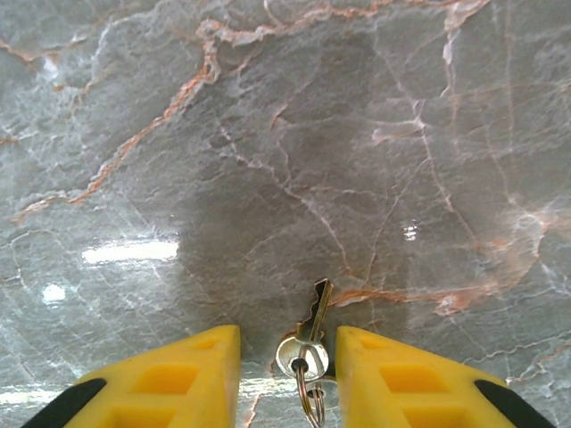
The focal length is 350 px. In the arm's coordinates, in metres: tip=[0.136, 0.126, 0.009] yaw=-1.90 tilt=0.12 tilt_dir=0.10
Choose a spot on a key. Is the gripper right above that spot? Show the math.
Key: pixel (314, 316)
Where the gripper would land: (290, 342)
Gap right in the image ≈ 0.007 m
Gap up in the image ≈ 0.009 m
Image right, in the arm's axes = (cos(yaw), sin(yaw)) = (cos(-1.90), sin(-1.90)) = (-0.323, -0.946)
Image up, in the arm's axes = (-sin(yaw), cos(yaw)) = (0.946, -0.323)
Move = gap right * image right + gap up * image up = 0.007 * (-0.323, -0.946) + 0.009 * (0.946, -0.323) = (0.006, -0.010) m
Goal = tip + move = (0.136, 0.126) + (0.006, -0.010) = (0.142, 0.116) m
Distance to move = sqrt(0.006^2 + (-0.010)^2) = 0.012 m
Lined up (within 0.02 m)? 0.012 < 0.02, so yes
